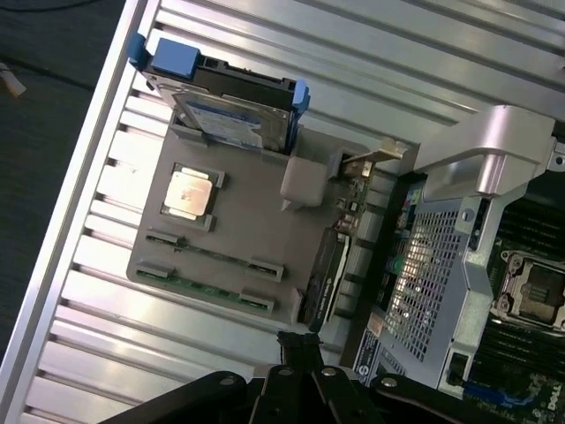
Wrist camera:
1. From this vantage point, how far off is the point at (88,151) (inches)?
roughly 14.7 inches
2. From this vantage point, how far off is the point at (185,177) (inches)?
roughly 14.0 inches
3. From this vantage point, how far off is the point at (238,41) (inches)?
roughly 15.3 inches
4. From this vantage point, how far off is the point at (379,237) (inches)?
roughly 14.5 inches
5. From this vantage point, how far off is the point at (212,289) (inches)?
roughly 14.2 inches
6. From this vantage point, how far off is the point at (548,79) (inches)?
roughly 15.6 inches
